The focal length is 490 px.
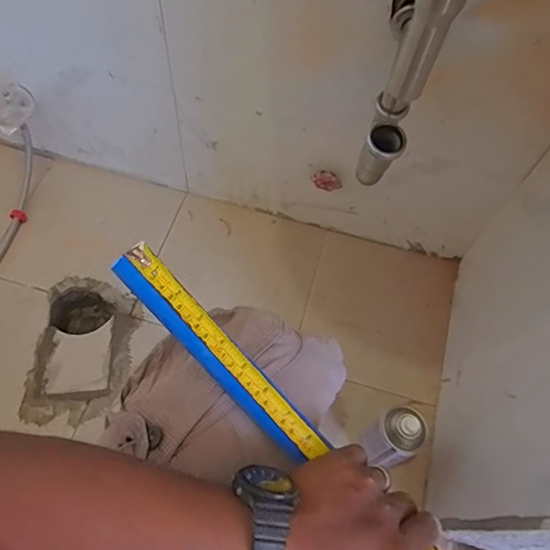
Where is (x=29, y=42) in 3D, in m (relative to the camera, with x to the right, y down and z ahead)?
(-0.408, -0.386, 0.795)

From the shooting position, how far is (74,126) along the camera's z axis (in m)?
0.915

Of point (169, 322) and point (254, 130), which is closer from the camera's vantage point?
point (169, 322)

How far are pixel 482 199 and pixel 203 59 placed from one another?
1.582ft

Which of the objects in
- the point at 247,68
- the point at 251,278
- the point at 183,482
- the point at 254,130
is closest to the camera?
the point at 183,482

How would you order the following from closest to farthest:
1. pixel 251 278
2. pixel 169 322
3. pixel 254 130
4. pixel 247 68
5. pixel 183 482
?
pixel 183 482 < pixel 169 322 < pixel 247 68 < pixel 254 130 < pixel 251 278

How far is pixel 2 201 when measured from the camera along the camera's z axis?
974 mm

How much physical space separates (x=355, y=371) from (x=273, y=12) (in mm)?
582

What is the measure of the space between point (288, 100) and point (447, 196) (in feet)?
0.997

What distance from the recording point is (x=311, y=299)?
0.915 metres

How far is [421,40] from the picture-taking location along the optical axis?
408 millimetres

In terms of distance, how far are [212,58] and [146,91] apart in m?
0.159

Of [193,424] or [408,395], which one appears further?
[408,395]

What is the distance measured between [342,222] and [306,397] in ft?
1.869

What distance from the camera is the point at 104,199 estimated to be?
991mm

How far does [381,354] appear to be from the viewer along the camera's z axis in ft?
2.901

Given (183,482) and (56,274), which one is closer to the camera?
(183,482)

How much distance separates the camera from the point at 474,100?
0.636 meters

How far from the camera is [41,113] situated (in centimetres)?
90.3

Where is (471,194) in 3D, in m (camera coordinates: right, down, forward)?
(0.315, -0.129, 0.786)

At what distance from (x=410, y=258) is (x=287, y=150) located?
0.340 meters

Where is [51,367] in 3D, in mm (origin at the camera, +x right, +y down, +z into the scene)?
(-378, 156, 840)

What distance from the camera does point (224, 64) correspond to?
2.266ft
